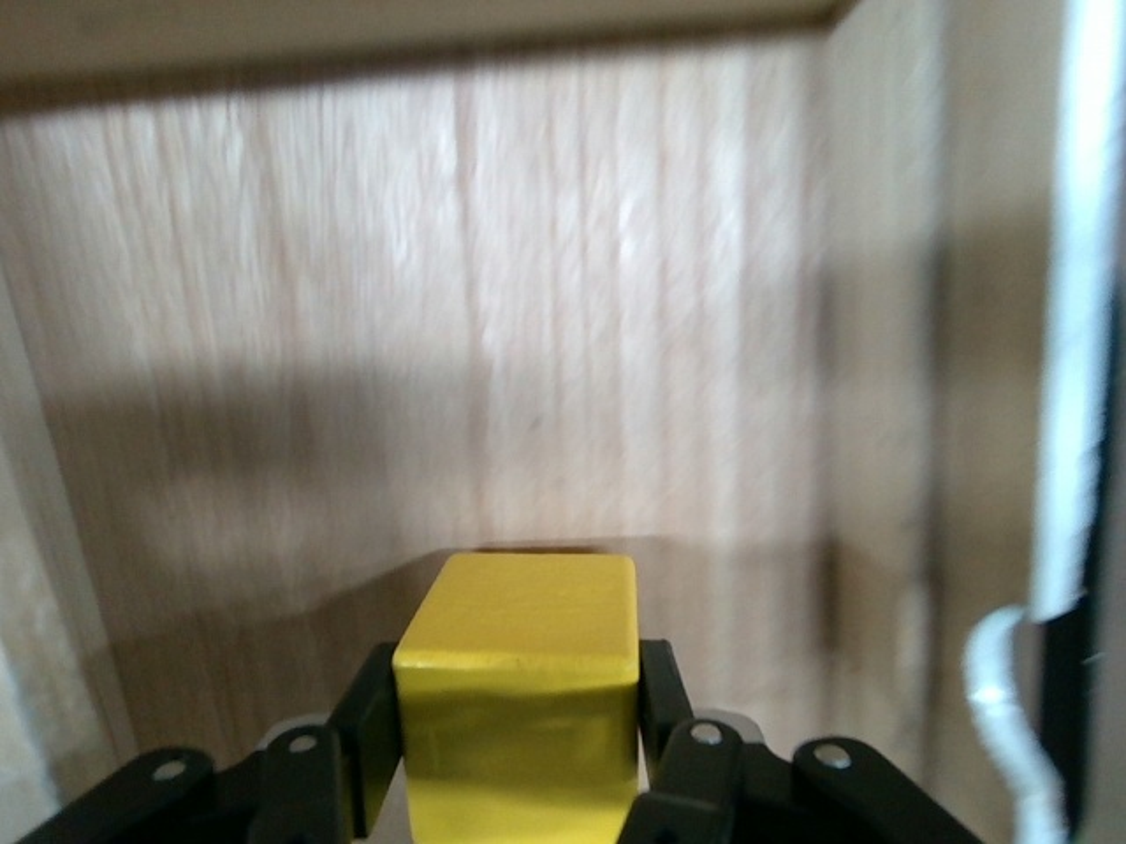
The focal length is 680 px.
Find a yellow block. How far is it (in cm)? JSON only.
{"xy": [518, 649], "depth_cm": 13.8}
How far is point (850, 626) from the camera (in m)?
0.189
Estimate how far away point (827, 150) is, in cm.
16.8
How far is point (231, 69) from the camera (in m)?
0.159
